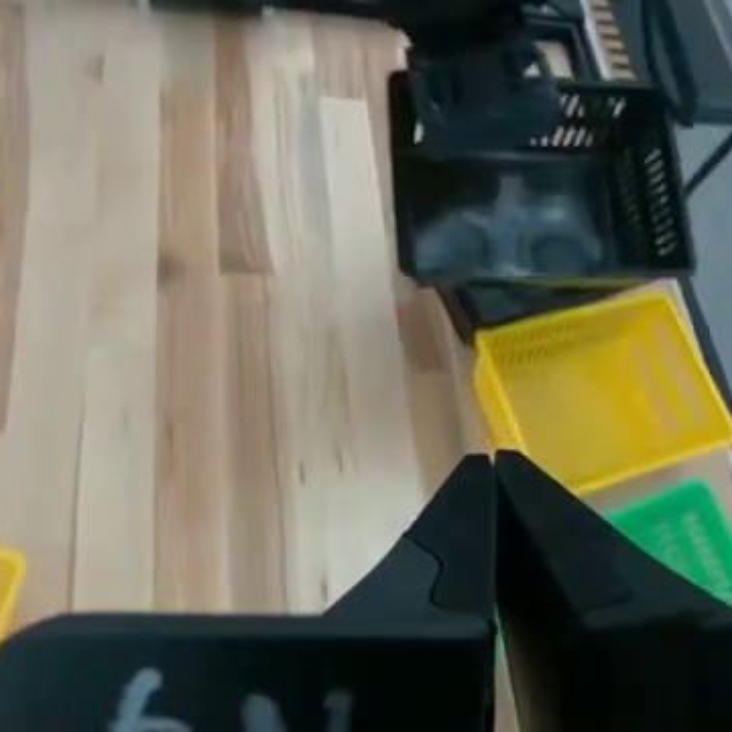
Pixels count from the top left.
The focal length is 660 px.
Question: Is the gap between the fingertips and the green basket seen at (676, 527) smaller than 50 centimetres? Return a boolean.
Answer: True

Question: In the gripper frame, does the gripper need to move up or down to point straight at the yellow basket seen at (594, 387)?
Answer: Down.

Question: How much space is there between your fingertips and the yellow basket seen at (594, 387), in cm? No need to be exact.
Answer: Approximately 41 centimetres.

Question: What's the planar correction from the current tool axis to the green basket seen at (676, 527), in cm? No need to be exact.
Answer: Right by 14 centimetres / down by 18 centimetres.

